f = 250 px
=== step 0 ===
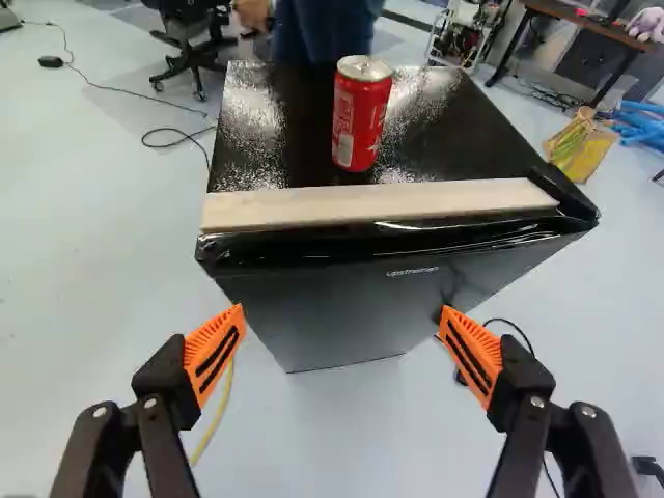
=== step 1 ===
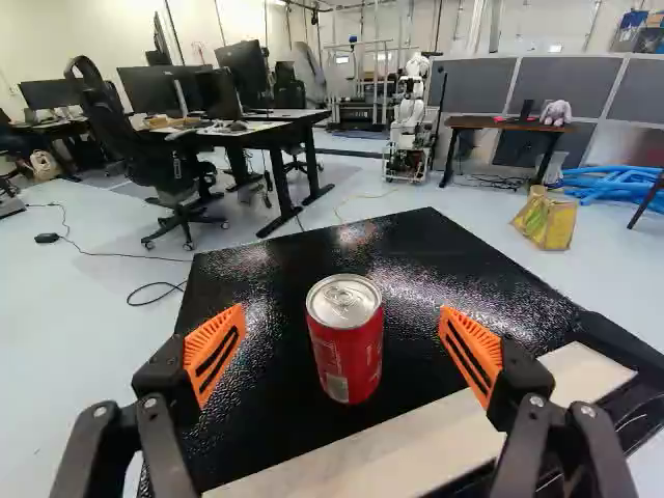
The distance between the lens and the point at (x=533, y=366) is 12cm.
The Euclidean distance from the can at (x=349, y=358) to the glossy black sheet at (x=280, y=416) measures 9cm.
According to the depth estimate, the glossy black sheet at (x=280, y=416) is 21cm from the camera.
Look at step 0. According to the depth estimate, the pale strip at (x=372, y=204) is 28cm from the camera.
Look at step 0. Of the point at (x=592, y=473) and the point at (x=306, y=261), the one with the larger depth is the point at (x=306, y=261).
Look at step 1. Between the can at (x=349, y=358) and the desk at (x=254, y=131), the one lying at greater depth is the desk.
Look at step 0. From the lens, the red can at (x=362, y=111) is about 25cm away.
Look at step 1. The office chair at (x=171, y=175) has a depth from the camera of 163cm.
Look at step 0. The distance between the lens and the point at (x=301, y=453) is 78cm.
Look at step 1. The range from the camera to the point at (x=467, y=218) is 219cm.
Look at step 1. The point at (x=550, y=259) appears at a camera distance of 167cm.
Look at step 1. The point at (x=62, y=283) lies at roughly 162cm from the camera.
